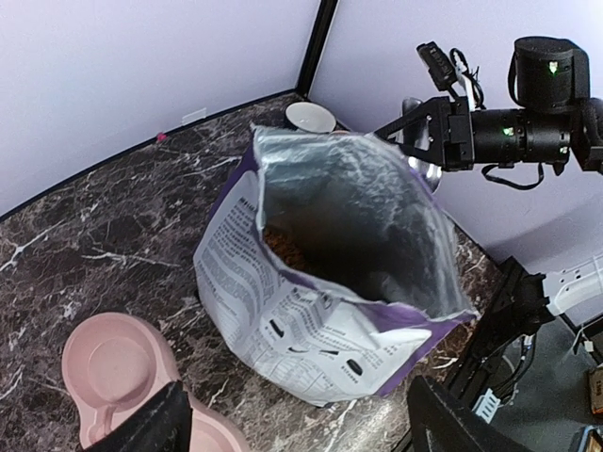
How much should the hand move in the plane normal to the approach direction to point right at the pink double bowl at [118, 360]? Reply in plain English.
It's 0.239 metres left and 0.225 metres down in the gripper's frame.
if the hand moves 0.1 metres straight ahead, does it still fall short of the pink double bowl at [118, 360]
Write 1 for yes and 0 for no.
1
